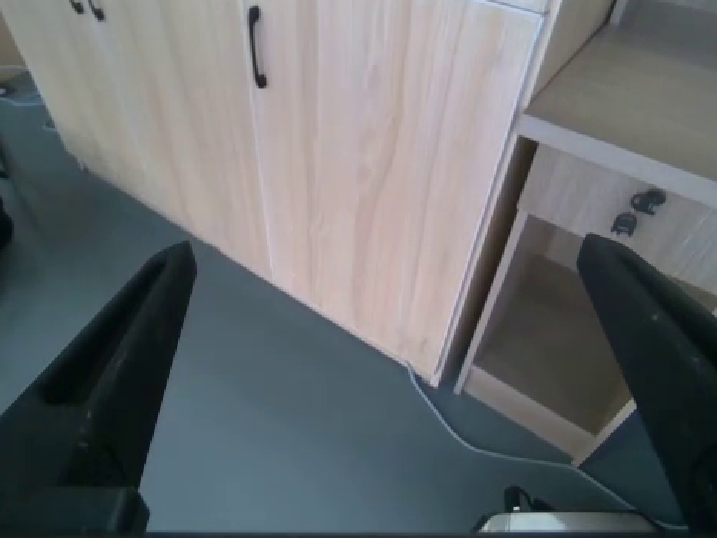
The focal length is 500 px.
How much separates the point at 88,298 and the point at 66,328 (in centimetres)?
8.0

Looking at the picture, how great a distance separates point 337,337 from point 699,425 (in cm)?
102.5

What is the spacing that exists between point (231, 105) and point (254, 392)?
1.820ft

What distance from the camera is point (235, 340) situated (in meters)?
1.08

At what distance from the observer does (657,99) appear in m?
0.62

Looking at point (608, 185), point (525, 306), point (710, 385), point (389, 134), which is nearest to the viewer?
point (710, 385)

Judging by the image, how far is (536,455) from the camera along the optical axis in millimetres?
978

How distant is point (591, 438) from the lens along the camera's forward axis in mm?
907

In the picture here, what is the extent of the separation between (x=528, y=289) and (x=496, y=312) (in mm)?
227

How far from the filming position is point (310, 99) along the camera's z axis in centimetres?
73.4

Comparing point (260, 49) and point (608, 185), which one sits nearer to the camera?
point (608, 185)

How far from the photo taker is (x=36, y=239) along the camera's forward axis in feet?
3.92

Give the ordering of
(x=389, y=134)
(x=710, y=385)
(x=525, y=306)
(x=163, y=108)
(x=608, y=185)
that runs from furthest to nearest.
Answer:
(x=525, y=306)
(x=163, y=108)
(x=389, y=134)
(x=608, y=185)
(x=710, y=385)

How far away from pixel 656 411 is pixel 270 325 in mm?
1044

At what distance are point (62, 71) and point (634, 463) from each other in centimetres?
141.8

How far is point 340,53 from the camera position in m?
0.66

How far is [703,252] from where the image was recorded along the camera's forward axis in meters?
0.58

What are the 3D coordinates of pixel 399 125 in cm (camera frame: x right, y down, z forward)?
(5.4, -19.1, 68.1)

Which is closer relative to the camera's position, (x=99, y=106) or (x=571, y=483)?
(x=571, y=483)

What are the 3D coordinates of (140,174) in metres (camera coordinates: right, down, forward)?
(-0.512, -0.220, 1.159)

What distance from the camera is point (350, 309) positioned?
1010 mm

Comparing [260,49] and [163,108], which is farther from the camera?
[163,108]

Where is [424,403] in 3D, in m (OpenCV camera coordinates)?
(0.131, 0.273, 1.025)
